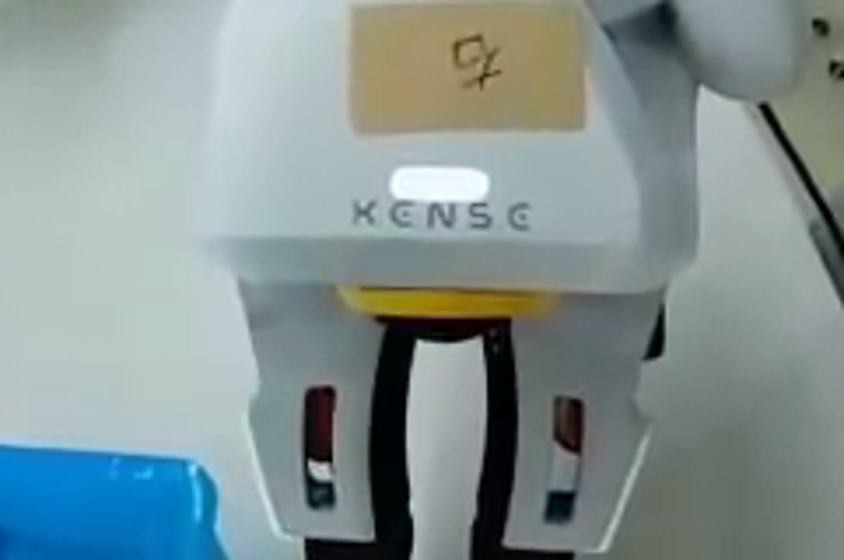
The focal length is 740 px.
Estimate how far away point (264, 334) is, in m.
0.146
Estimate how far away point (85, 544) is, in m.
0.221
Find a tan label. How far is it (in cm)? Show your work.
Location: (492, 64)
Endpoints: (350, 69), (582, 65)
Size in the image = √((582 − 350)² + (69 − 65)²) = 232 px
Physical size ≈ 2.5 cm
Depth = focal length × physical size / size in the image = 740 × 2.5 / 232 = 8.0 cm
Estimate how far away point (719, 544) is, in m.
0.229
